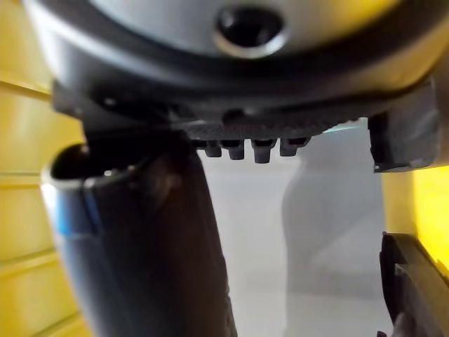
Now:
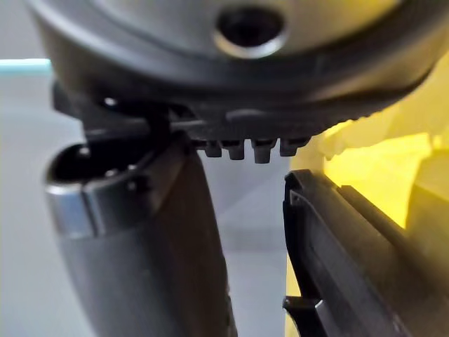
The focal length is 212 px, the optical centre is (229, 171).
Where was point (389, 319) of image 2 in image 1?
out of view
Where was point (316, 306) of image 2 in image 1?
out of view
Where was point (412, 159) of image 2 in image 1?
out of view
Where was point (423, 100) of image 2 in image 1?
out of view
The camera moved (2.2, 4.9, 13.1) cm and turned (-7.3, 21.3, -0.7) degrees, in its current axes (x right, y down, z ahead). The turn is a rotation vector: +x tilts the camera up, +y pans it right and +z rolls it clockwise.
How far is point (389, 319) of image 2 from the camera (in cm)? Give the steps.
Match in image 1: out of view, so can't triangulate
Depth by eye ≈ 7.5 cm
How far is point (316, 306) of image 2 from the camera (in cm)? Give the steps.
Match in image 1: out of view, so can't triangulate
Depth by eye ≈ 14.9 cm
